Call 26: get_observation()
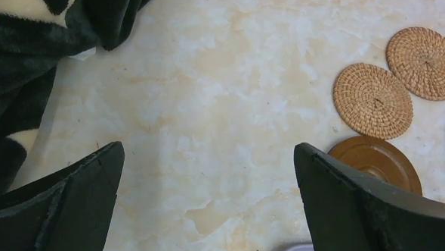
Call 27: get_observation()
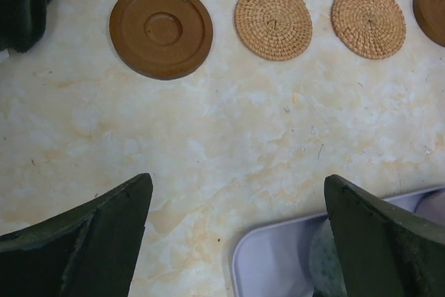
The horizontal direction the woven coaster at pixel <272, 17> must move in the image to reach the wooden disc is left.
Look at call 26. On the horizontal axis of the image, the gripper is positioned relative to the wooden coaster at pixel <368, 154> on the left.
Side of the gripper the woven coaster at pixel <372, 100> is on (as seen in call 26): right
